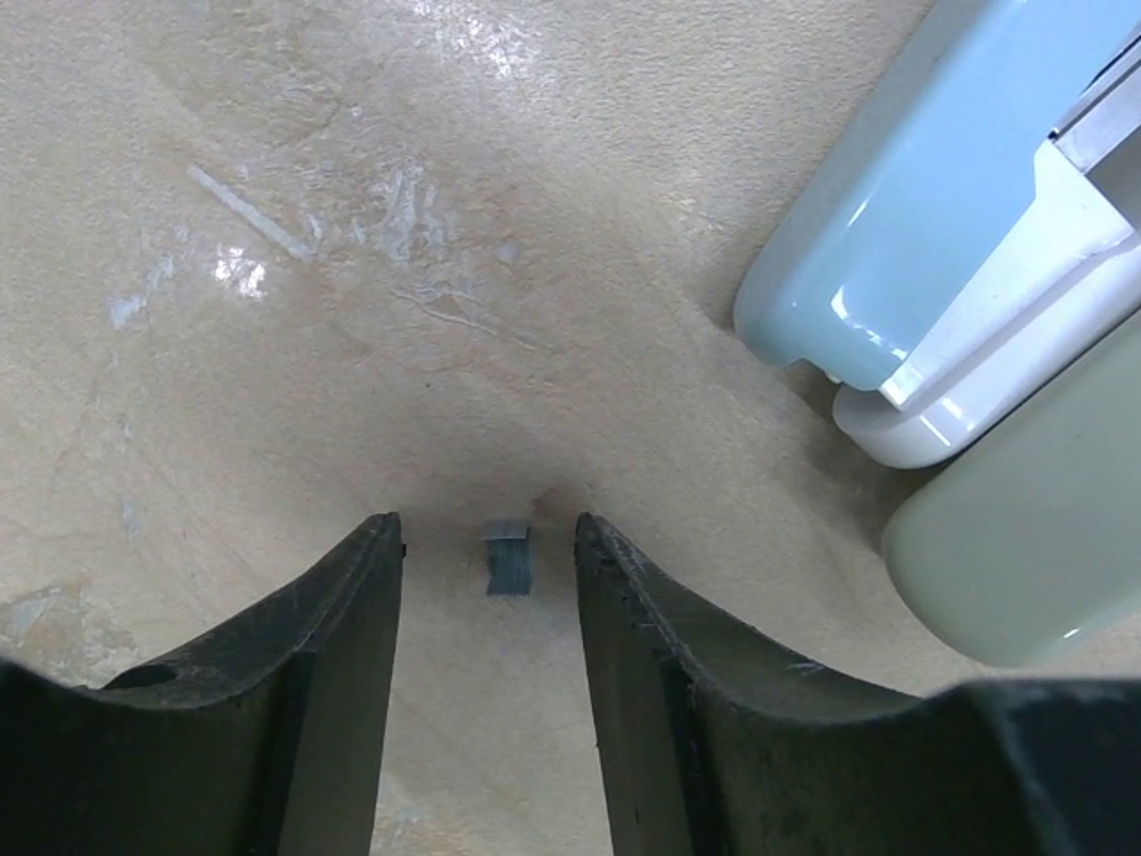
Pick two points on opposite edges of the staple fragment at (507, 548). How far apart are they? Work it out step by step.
True span ~ 1.6 cm
Endpoints: (506, 522), (511, 596)
Span in pixels = sqrt((511 - 506)**2 + (596 - 522)**2) = 74 px
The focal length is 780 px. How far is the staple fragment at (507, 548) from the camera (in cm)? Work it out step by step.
Depth = focal length * true span / span in pixels = 780 * 1.6 / 74 = 16.9 cm
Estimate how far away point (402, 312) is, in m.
0.14
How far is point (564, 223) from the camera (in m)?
0.14
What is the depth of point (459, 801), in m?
0.18
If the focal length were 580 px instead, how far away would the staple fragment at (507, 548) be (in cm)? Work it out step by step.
Depth = focal length * true span / span in pixels = 580 * 1.6 / 74 = 12.5 cm
